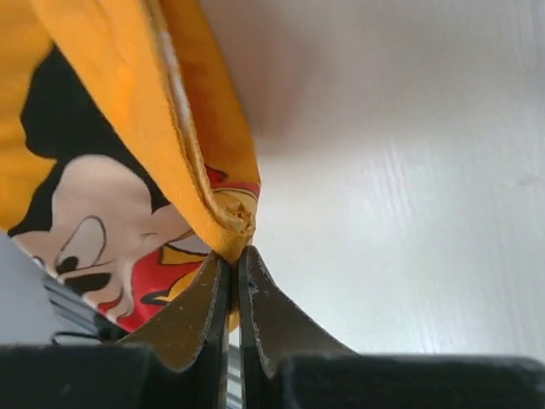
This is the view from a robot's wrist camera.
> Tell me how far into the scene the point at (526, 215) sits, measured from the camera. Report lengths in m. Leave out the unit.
0.219
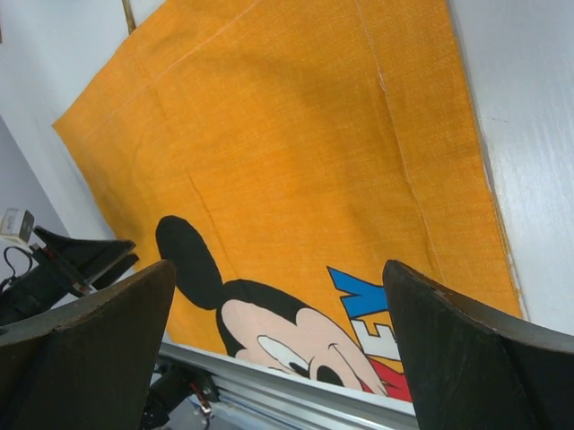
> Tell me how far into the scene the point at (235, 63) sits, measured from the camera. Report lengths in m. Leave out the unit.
0.281
